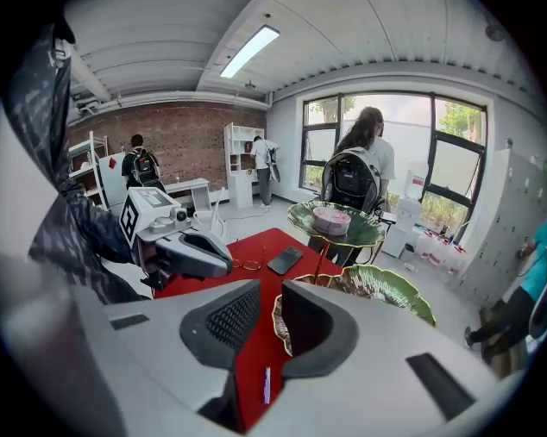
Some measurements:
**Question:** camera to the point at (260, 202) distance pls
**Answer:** About 3.57m

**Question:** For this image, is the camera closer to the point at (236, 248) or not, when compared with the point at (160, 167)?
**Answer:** Yes

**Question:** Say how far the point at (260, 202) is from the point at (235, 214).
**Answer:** About 0.94m

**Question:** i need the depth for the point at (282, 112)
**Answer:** About 2.80m

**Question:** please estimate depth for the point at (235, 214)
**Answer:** About 2.85m

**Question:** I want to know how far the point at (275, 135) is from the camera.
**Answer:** About 3.23m

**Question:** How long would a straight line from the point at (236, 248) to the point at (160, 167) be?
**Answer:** About 3.09m

